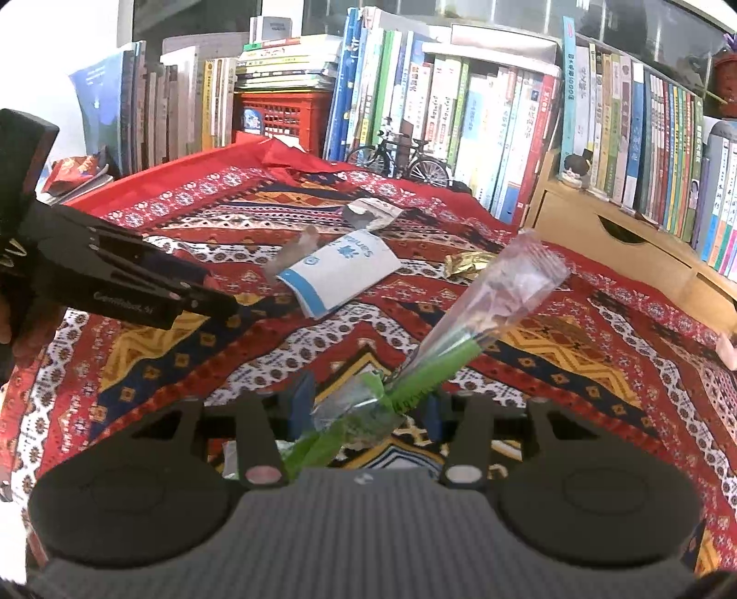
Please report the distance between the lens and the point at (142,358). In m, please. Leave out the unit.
0.211

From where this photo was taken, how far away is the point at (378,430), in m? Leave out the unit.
0.116

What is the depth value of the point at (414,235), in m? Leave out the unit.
0.398

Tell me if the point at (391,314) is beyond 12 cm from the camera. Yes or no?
yes

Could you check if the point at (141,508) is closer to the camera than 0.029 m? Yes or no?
no

